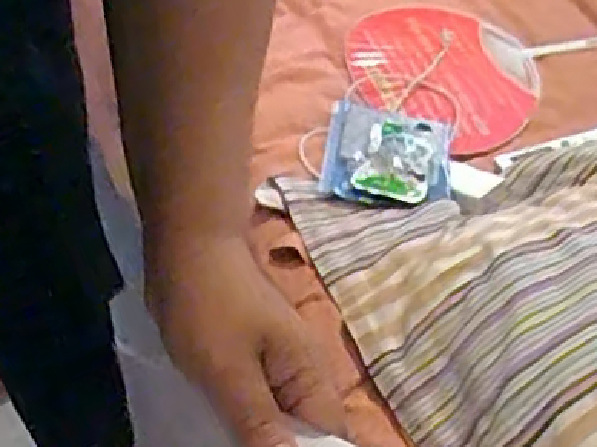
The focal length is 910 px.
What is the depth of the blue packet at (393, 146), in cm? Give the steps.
Edge pixels: (323, 155), (449, 155)
Real size: about 12.1 cm
Size in pixels = 449 - 323 = 126 px
Distance from the camera = focal length * real size / size in pixels = 910 * 12.1 / 126 = 87.4 cm
